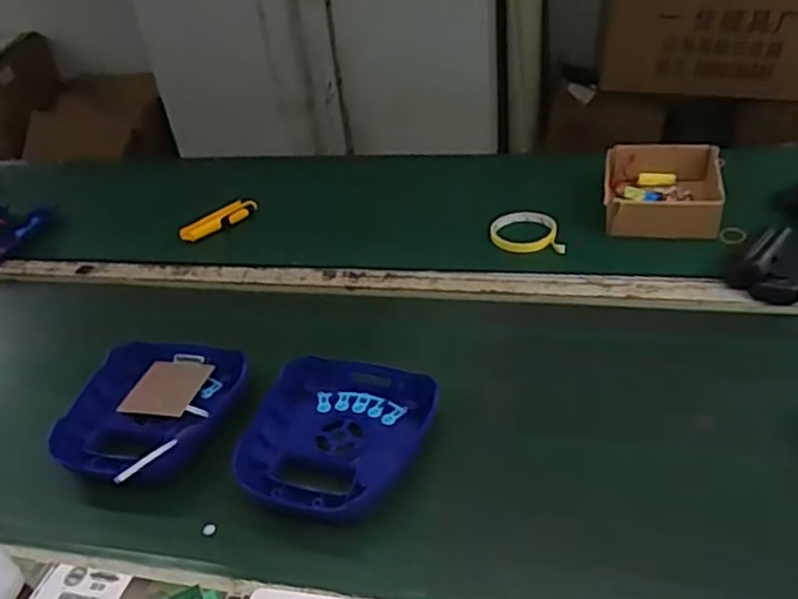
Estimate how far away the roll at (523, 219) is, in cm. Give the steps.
Edge pixels: (489, 232), (557, 233)
Real size ~ 9.3 cm
Size in the image = sqrt((557 - 489)**2 + (233 - 232)**2) = 68 px
Focal length ~ 700 px
Depth = focal length * real size / size in the image = 700 * 9.3 / 68 = 95.7 cm
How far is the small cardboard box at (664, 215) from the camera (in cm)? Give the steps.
Edge pixels: (603, 191), (725, 191)
Real size ~ 16.3 cm
Size in the image = 725 - 603 = 122 px
Depth = focal length * real size / size in the image = 700 * 16.3 / 122 = 93.5 cm
